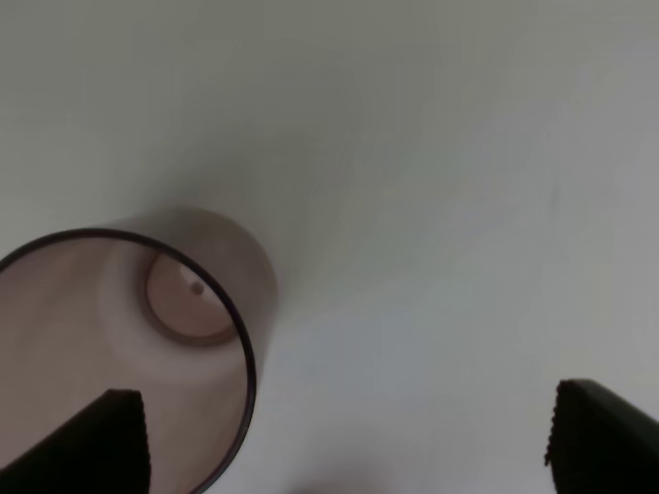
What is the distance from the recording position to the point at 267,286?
8.92 inches

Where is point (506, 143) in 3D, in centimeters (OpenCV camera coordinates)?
(6.0, -3.8, 22.0)

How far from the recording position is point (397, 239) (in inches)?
8.85

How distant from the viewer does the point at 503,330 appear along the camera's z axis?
228 mm

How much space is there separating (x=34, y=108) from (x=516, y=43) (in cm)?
16.9

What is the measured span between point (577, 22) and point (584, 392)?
0.152m

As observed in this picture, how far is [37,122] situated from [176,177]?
5.2 centimetres

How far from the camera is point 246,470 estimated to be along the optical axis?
0.236m

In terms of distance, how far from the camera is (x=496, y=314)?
0.228m

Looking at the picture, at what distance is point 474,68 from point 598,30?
4.4cm

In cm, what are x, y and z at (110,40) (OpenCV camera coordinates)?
(-7.7, -7.2, 21.8)

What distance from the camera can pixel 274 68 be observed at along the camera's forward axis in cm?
21.8

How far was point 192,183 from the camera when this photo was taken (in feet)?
0.732

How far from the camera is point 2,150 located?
22.3 centimetres
